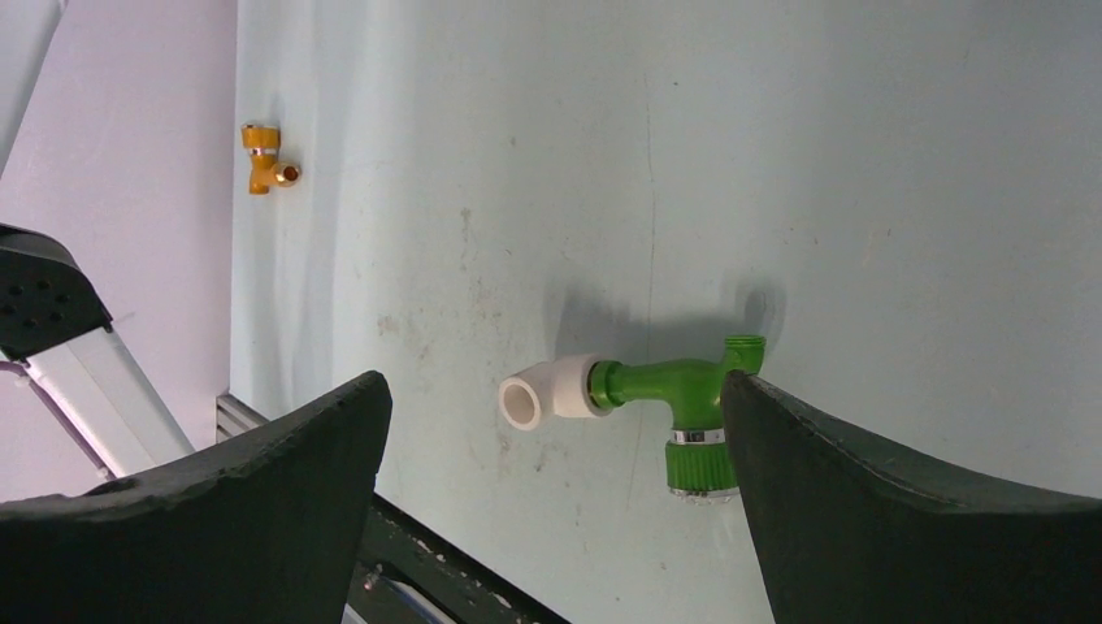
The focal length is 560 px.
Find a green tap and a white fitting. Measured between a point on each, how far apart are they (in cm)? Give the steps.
Green tap: at (682, 382), depth ≈ 28.2 cm
White fitting: at (545, 390), depth ≈ 32.4 cm
Difference in the image plane ≈ 7.1 cm
Depth difference = 32.4 − 28.2 = 4.2 cm
Total distance = √(difference in the image plane² + depth difference²) = √(7.1² + 4.2²) = 8.2 cm
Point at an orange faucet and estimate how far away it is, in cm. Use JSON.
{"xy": [273, 172], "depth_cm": 61.3}
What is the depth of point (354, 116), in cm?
53.8
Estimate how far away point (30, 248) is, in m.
0.37
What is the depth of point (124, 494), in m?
0.07
